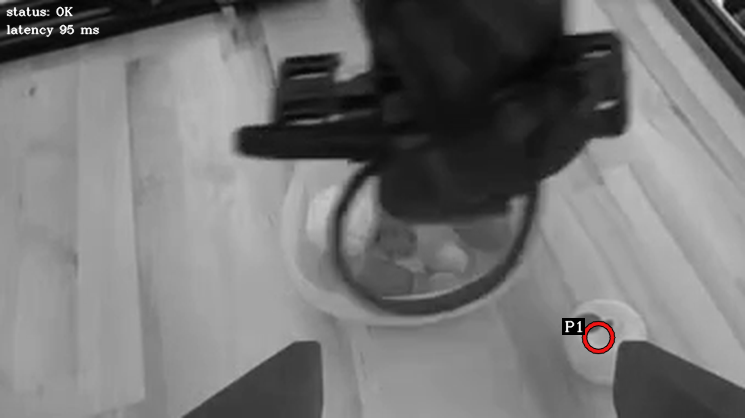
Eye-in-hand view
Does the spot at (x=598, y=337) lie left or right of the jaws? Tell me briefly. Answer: Right!
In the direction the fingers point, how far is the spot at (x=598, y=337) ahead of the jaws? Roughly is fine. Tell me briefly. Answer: 0.30 meters in the pointing direction.
